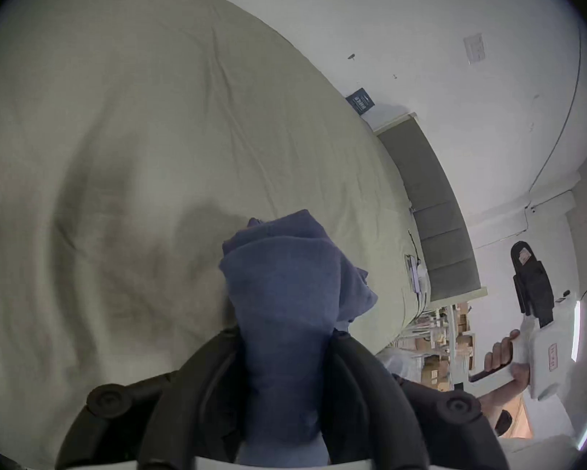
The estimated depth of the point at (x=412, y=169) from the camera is 106 cm.
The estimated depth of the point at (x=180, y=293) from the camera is 12 cm.
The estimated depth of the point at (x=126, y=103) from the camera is 12 cm.
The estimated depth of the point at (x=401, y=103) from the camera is 108 cm.
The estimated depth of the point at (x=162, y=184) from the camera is 13 cm.
